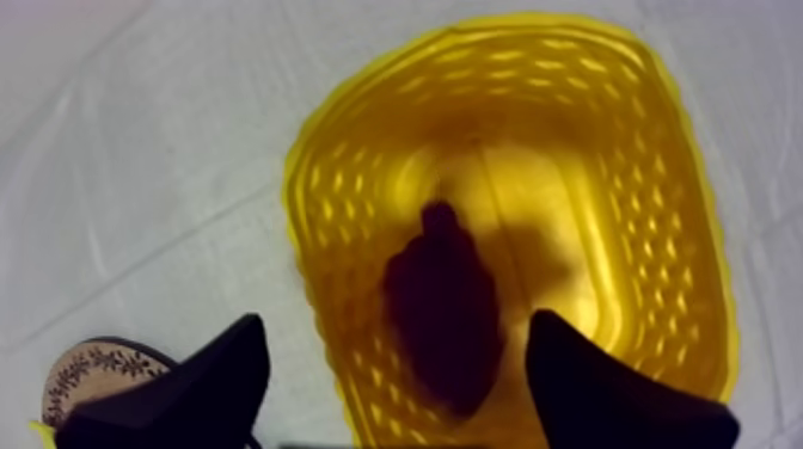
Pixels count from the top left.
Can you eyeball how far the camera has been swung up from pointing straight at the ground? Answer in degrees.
9
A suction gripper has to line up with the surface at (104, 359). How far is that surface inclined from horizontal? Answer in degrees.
8
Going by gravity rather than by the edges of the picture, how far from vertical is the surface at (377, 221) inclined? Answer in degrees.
14
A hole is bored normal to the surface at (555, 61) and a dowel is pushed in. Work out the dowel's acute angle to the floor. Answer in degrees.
9
